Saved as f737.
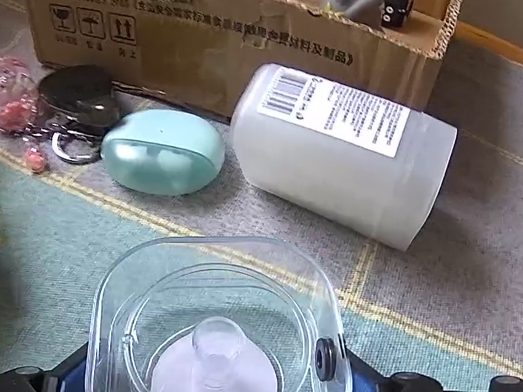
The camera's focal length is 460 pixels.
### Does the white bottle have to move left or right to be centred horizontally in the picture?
left

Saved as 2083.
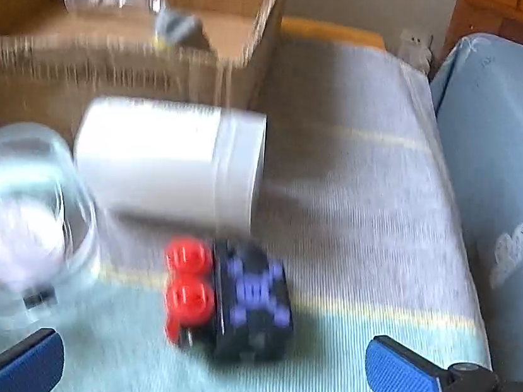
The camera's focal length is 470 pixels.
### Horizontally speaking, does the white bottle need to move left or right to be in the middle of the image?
right

